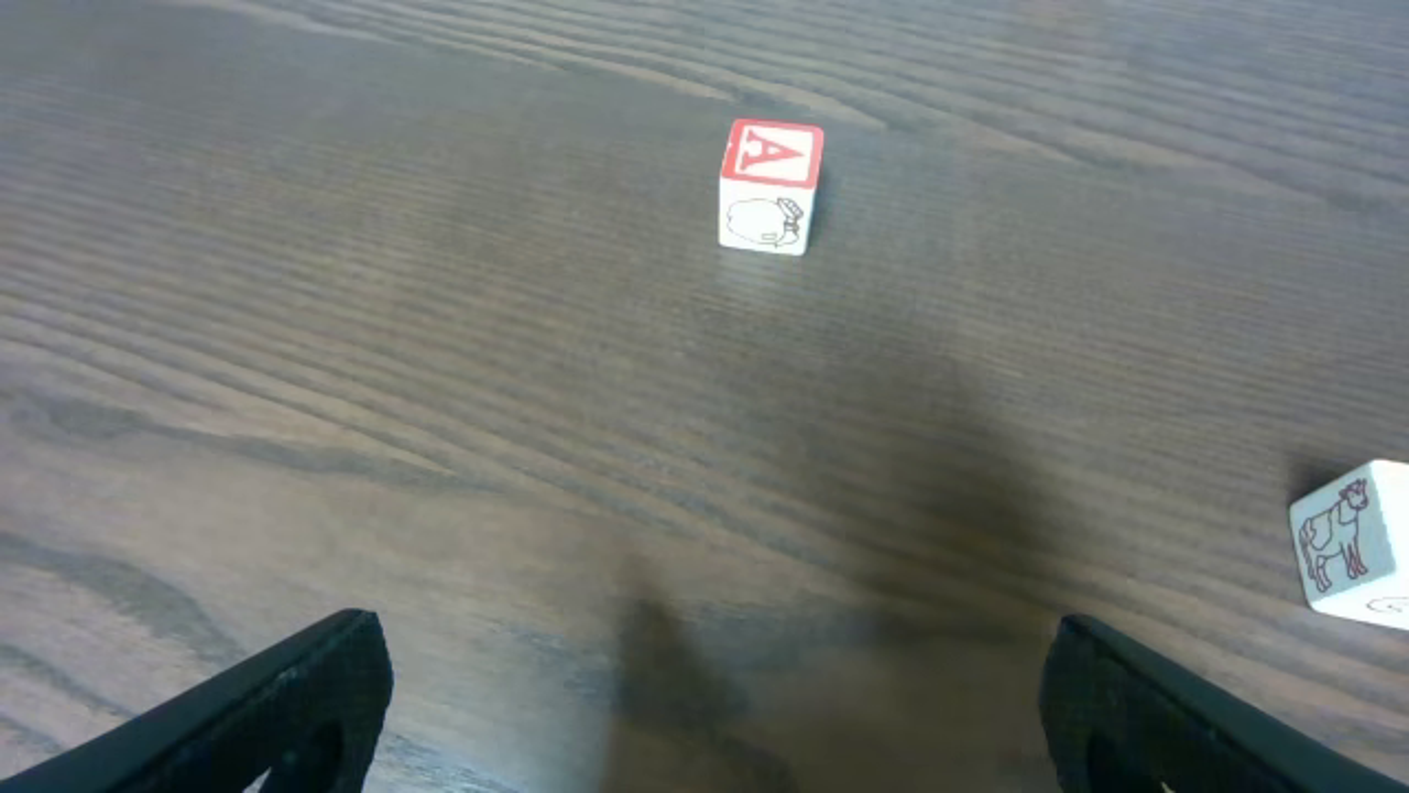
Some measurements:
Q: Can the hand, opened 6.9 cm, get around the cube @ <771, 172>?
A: yes
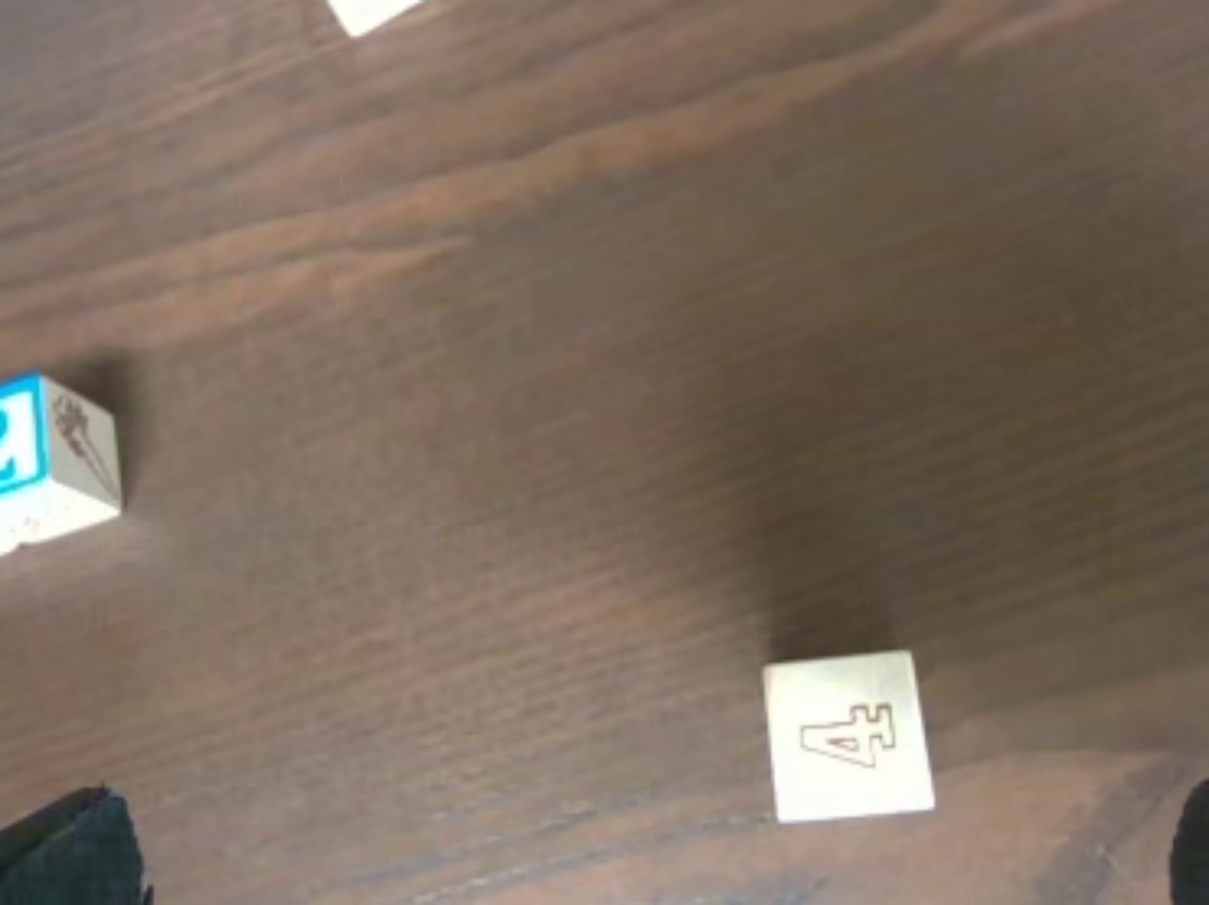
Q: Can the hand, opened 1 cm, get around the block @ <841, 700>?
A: no
